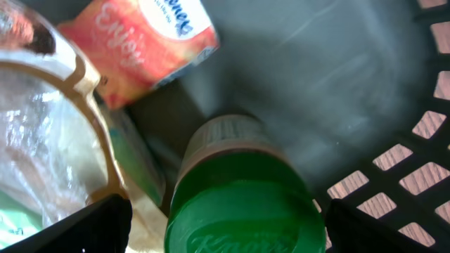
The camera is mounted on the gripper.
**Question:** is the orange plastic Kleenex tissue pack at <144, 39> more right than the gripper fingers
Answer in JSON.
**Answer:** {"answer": false}

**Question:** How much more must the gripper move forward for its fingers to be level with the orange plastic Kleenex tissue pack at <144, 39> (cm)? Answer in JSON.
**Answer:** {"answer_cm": 5.2}

